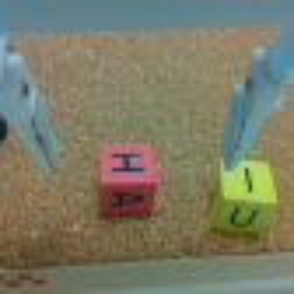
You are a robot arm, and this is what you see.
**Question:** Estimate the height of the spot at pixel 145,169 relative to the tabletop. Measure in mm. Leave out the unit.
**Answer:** 36

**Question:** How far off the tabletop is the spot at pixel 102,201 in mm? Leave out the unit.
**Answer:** 15

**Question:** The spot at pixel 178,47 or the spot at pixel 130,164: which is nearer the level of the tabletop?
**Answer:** spot at pixel 178,47

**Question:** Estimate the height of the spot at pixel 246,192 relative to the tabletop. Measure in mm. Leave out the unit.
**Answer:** 36

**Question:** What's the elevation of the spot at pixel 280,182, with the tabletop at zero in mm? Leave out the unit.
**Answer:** 0

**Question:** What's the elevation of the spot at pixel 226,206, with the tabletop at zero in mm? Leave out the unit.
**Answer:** 29

